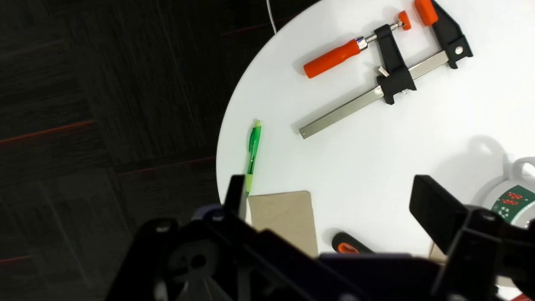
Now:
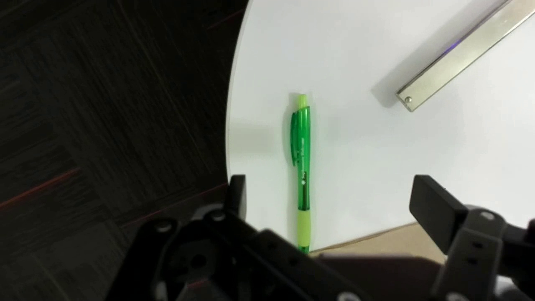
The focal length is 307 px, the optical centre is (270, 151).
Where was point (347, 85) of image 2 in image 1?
[280, 120]
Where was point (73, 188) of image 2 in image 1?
[86, 135]
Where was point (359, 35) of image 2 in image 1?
[289, 99]
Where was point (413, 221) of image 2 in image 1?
[301, 191]
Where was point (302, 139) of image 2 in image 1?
[255, 140]
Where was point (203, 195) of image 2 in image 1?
[190, 163]
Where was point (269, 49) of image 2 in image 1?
[247, 96]
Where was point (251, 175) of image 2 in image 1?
[228, 152]
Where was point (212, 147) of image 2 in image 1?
[206, 127]
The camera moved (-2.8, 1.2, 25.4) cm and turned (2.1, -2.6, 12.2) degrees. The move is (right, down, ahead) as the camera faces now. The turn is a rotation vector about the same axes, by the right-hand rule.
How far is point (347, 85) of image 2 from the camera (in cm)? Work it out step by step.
Same point in image 1: (280, 120)
Lens distortion: small
With the camera's turn undone = (280, 120) rotated by (-2.1, 2.6, -12.2) degrees = (288, 128)
Disparity in x = 288 − 347 = -59 px
Pixels from centre = 288 − 270 = 18 px
Depth = (focal length × move right − pixels from centre × move ahead) ÷ disparity = (307 × (-2.8) − 18 × 25.4) ÷ (-59) = (-859.6 − 457.2) ÷ (-59) = -1316.8 ÷ (-59) = 22.3 cm
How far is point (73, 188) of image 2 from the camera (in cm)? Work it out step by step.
Same point in image 1: (86, 135)
Lens distortion: small
With the camera's turn undone = (86, 135) rotated by (-2.1, 2.6, -12.2) degrees = (106, 183)
Disparity in x = 106 − 73 = 33 px
Pixels from centre = 106 − 270 = -164 px
Depth = (focal length × move right − pixels from centre × move ahead) ÷ disparity = (307 × (-2.8) − (-164) × 25.4) ÷ 33 = (-859.6 − (-4165.6)) ÷ 33 = 3306 ÷ 33 = 100.2 cm
